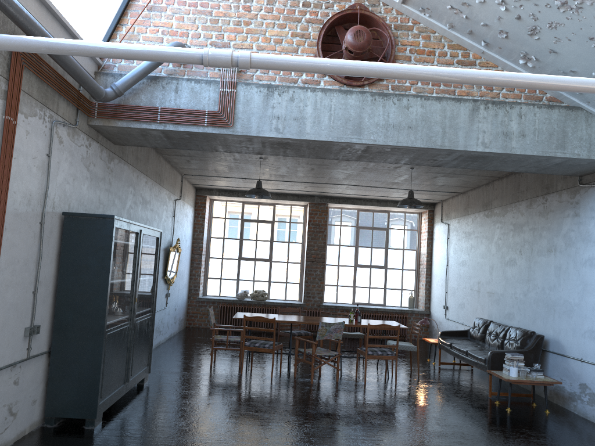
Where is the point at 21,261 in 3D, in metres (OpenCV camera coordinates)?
(-2.62, 0.37, 4.88)

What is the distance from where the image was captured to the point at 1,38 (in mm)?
3093

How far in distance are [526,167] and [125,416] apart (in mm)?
6141

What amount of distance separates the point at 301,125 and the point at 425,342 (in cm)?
947

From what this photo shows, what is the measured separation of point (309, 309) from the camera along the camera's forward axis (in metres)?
14.5

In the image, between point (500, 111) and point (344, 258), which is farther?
point (344, 258)

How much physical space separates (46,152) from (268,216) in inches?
407

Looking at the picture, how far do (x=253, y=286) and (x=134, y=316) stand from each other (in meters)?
8.55

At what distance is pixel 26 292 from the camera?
5018 mm

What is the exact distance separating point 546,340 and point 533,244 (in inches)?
64.7

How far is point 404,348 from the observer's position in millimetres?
9323

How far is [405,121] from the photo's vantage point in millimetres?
6435

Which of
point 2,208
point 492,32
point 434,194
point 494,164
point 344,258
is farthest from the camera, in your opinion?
point 344,258

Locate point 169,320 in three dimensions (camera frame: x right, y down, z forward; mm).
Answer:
(-2978, 2262, 11977)

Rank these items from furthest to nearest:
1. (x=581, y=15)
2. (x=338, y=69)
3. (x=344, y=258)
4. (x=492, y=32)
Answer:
(x=344, y=258)
(x=492, y=32)
(x=581, y=15)
(x=338, y=69)

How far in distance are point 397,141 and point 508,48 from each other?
1.72 metres

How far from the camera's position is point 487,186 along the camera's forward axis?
1105 centimetres

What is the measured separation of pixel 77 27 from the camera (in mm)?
5763

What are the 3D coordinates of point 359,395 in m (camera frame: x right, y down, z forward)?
(0.93, 2.57, 7.68)

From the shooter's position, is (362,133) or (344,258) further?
(344,258)

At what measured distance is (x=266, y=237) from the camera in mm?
15380

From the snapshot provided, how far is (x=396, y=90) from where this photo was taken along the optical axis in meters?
6.57

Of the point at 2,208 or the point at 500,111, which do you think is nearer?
the point at 2,208
